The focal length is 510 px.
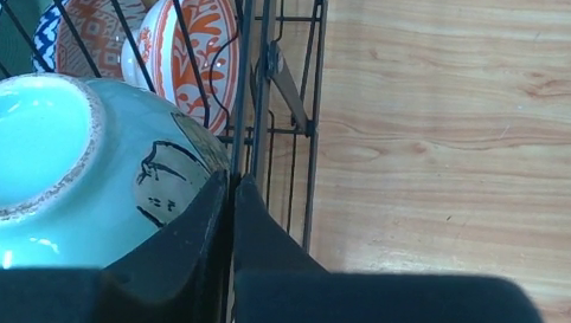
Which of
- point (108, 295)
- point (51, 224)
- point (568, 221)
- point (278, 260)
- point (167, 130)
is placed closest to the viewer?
point (108, 295)

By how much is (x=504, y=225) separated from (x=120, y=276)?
0.376 m

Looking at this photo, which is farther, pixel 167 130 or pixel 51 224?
pixel 167 130

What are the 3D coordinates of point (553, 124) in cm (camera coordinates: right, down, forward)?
(20.4, -2.9, 40.0)

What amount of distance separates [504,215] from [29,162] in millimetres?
356

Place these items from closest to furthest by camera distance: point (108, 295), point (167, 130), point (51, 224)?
point (108, 295) → point (51, 224) → point (167, 130)

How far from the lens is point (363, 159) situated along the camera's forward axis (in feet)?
1.350

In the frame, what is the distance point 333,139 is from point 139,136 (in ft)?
0.914

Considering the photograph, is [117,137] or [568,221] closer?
[117,137]

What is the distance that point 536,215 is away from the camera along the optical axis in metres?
0.399

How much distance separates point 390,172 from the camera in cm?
41.0

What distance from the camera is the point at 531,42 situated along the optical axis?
405 millimetres

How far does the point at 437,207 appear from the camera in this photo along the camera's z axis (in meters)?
0.405

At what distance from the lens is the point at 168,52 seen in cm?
29.6

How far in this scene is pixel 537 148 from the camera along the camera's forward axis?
1.315ft

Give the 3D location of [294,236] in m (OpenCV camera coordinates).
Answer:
(0.006, 0.058, 0.412)

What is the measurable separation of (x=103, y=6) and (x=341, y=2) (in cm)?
19.6

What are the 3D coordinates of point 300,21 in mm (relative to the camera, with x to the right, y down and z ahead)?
(12, -117, 421)

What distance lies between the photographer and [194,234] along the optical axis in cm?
9.8

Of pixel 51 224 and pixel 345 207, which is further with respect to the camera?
pixel 345 207

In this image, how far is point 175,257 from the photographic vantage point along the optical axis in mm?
86

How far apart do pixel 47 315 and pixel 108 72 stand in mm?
314
